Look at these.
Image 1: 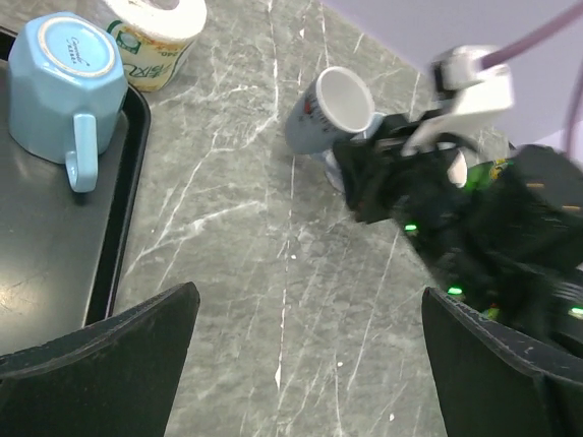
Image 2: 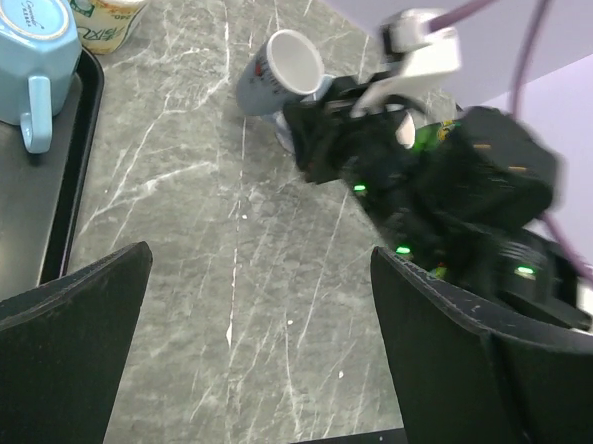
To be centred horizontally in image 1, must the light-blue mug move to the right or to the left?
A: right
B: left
A
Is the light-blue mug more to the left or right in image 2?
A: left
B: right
A
